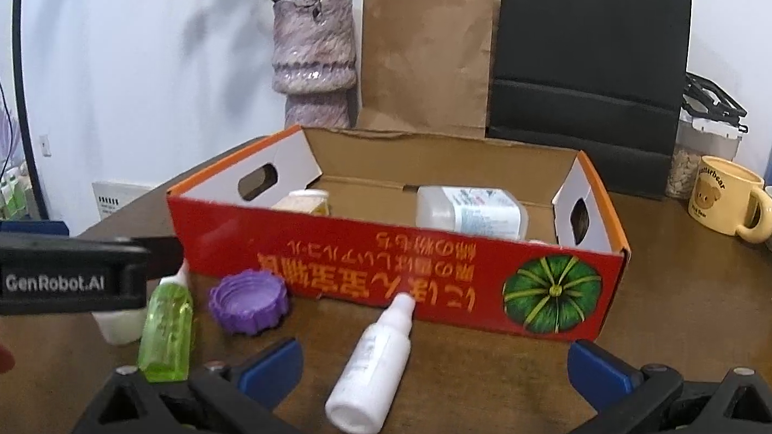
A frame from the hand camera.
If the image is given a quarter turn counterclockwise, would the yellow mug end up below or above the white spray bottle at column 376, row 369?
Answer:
above
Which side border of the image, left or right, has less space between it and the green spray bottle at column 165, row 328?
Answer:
left
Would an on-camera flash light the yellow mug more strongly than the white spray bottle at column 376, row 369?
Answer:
no
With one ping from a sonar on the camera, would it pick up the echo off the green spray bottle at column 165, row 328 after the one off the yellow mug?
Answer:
no
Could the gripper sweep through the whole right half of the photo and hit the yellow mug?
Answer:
yes
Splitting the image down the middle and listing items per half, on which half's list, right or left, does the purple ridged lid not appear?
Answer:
right
